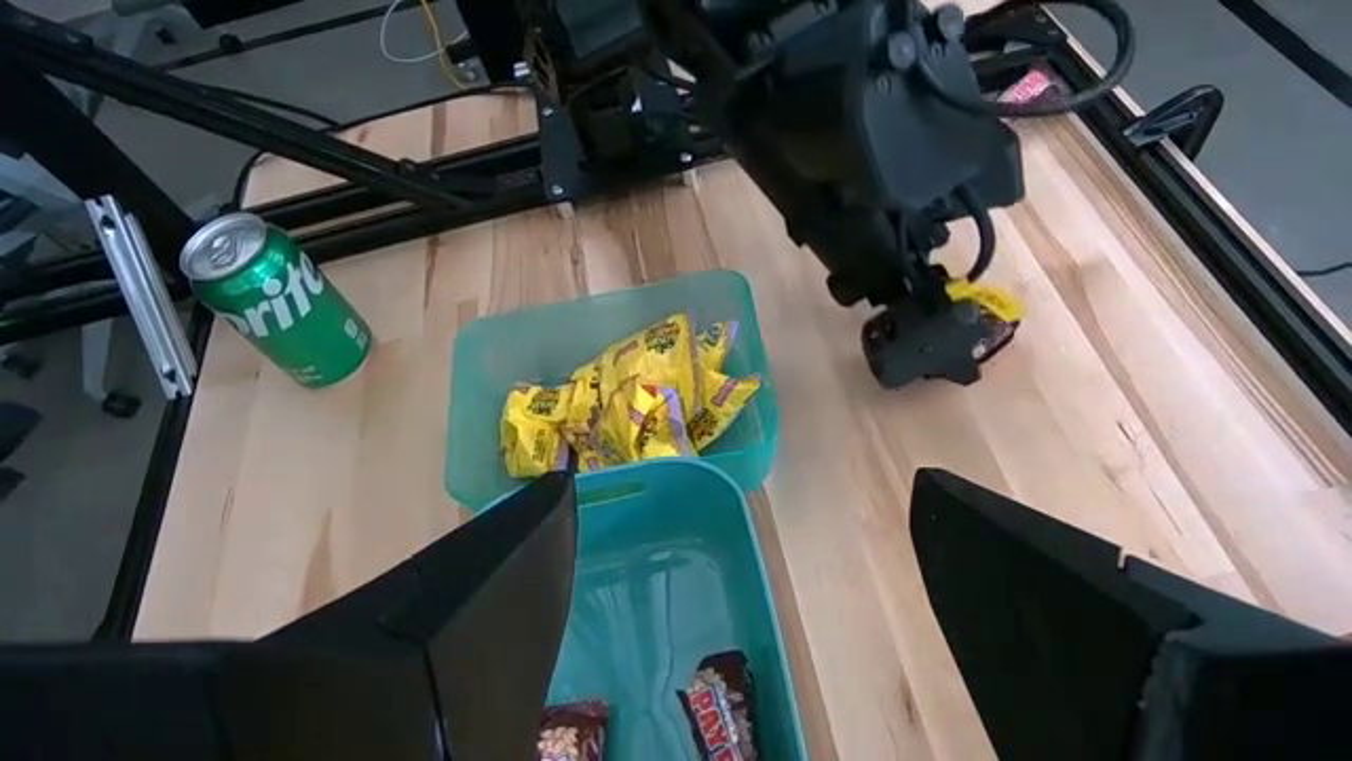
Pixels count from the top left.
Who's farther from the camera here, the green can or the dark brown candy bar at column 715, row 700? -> green can
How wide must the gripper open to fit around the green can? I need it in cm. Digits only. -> 6.3
